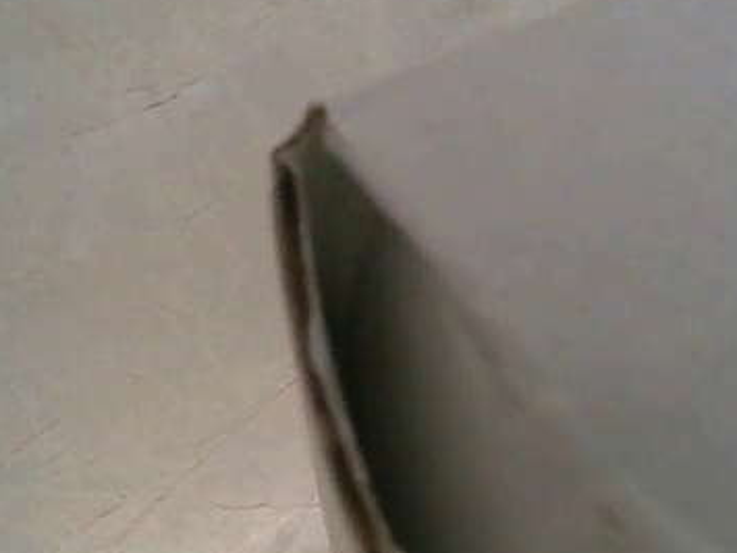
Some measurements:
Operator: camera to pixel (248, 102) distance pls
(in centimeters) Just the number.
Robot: 21.0
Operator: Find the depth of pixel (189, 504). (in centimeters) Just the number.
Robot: 20.6
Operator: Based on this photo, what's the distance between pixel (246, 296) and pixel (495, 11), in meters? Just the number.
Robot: 0.123
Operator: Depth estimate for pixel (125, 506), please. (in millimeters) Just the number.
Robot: 196
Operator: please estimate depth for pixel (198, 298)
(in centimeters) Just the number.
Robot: 20.5
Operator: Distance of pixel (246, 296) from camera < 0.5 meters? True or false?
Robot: True.
